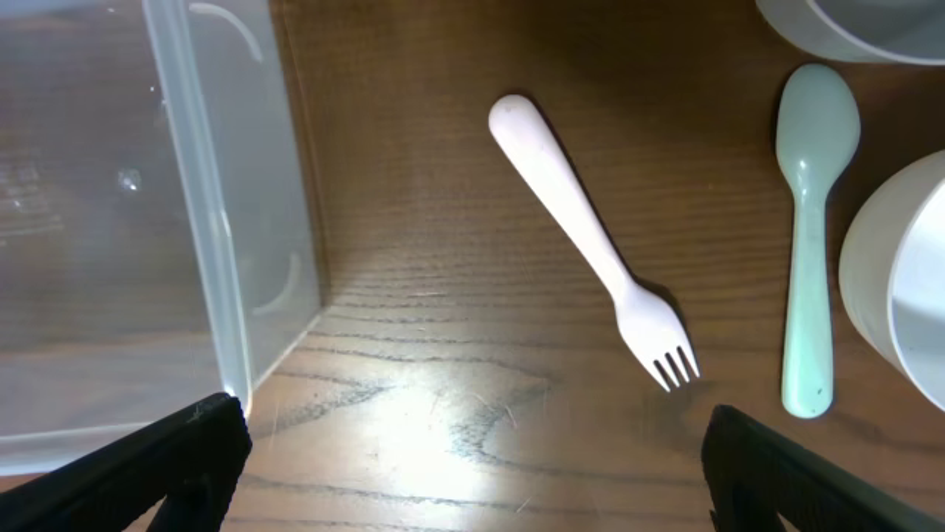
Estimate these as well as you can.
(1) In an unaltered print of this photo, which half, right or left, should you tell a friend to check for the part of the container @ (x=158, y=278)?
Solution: left
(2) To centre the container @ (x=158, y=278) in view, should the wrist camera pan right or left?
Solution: left
